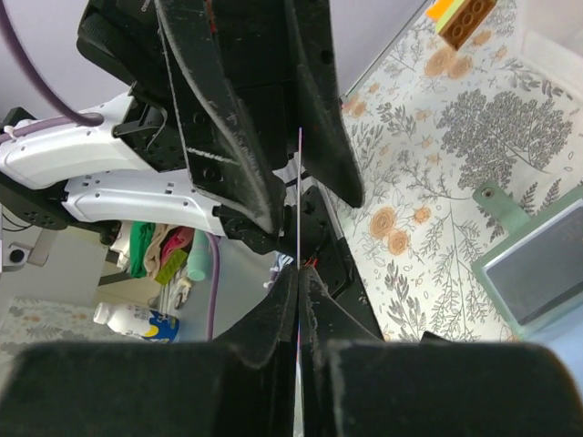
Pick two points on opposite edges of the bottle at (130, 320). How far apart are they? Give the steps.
Actual size ≈ 16.2 cm
Opposite edges: (95, 313), (178, 330)
Apparent size = sqrt((178 - 95)^2 + (330 - 313)^2) = 85 px
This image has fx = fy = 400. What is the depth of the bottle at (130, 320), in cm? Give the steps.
Depth = focal length * actual size / apparent size = 400 * 16.2 / 85 = 76.2 cm
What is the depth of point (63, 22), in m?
0.57
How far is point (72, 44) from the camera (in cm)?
59.5
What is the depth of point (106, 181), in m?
0.47
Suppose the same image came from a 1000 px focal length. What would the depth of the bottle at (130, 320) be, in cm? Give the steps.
Depth = focal length * actual size / apparent size = 1000 * 16.2 / 85 = 190.6 cm
